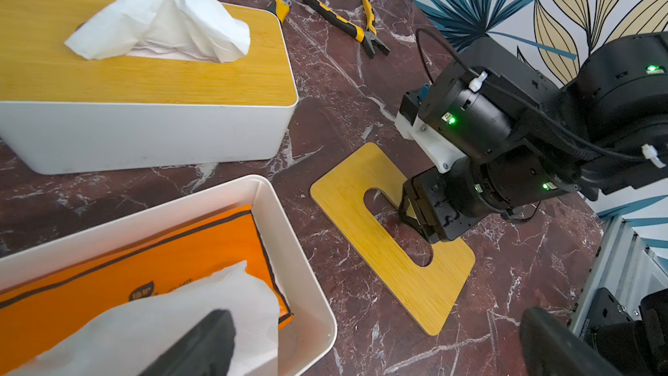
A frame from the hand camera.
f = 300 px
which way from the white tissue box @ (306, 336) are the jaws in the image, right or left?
Right.
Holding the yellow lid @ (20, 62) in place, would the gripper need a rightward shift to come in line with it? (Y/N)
N.
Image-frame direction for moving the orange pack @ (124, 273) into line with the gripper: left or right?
Right.
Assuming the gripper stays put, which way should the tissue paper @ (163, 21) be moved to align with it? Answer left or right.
Right.
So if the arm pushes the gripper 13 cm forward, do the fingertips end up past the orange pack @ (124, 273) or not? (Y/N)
Y.
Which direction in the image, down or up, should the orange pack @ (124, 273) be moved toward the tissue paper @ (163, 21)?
Up.
